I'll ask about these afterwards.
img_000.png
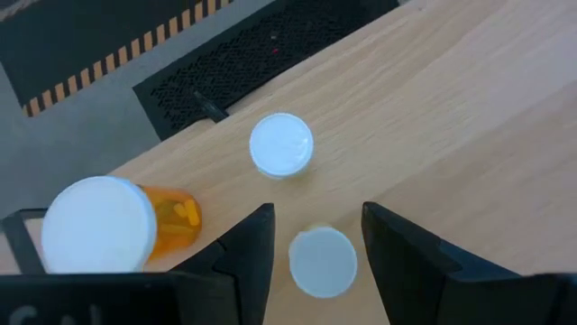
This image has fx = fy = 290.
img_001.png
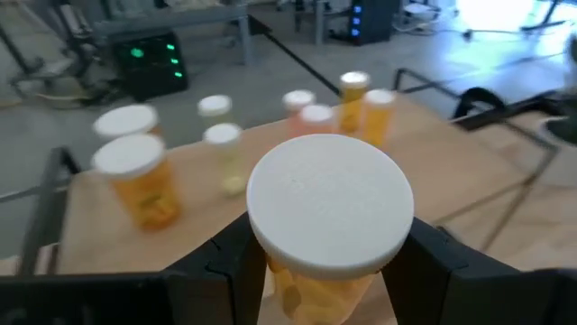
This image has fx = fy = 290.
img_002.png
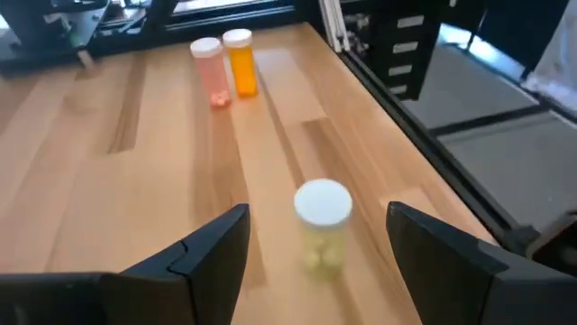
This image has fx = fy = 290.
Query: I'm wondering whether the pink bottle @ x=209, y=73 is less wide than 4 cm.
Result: yes
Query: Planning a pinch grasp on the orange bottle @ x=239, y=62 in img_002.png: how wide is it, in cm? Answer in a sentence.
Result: It's about 2.2 cm across.
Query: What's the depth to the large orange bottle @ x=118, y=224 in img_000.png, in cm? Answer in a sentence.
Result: It's about 11.6 cm away.
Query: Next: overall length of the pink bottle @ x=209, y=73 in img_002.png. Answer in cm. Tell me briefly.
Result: Somewhere around 6.3 cm.
